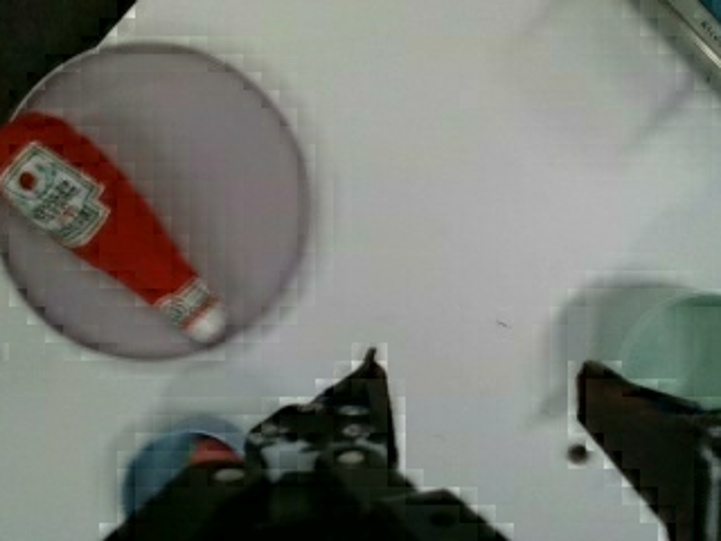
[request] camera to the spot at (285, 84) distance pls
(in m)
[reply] 0.540
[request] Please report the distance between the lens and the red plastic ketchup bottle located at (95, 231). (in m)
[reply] 0.492
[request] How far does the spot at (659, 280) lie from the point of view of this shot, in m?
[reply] 0.554
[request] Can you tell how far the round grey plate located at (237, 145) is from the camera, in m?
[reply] 0.537
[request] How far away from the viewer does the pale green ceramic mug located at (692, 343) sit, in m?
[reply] 0.554
